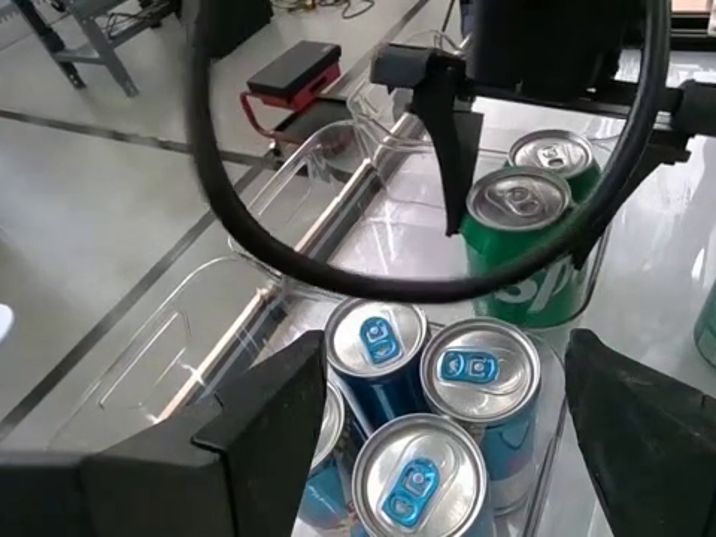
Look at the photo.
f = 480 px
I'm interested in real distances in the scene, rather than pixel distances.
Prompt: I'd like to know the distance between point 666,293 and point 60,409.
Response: 69.2 in.

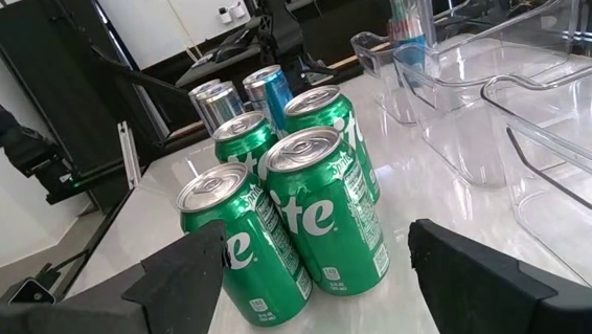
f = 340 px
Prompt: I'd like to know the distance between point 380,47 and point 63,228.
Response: 124.1 in.

